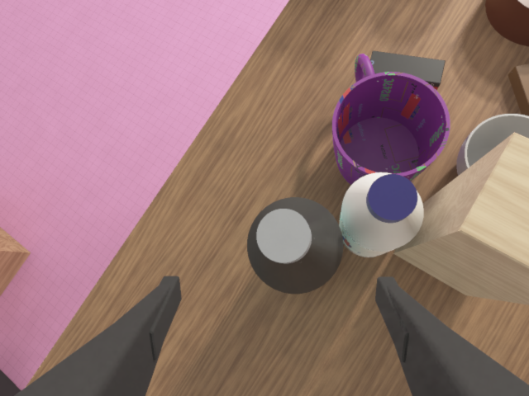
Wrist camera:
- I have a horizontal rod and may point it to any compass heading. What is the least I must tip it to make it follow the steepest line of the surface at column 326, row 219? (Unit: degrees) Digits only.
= 62
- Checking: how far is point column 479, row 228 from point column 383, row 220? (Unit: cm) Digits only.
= 6.1
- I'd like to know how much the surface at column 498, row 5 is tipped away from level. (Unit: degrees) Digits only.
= 90
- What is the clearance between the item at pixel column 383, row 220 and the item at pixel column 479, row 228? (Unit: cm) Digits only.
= 0.5
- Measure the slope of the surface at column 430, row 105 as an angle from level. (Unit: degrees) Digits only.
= 88
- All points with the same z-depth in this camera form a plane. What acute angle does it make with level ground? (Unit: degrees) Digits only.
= 16
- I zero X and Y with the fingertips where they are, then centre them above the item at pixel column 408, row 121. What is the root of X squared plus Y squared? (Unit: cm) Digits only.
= 15.7
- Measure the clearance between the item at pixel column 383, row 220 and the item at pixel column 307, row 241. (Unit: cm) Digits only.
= 0.6
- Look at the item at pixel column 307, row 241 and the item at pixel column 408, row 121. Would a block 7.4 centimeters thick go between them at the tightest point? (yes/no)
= no
